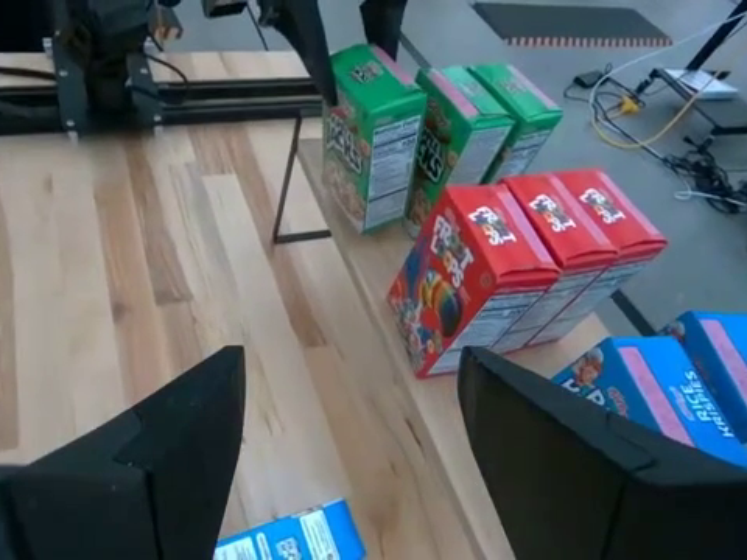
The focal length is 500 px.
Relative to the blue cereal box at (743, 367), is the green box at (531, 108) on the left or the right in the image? Left.
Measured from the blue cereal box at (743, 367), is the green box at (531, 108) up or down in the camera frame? Up.
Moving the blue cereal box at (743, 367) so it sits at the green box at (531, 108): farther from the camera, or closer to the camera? Farther.
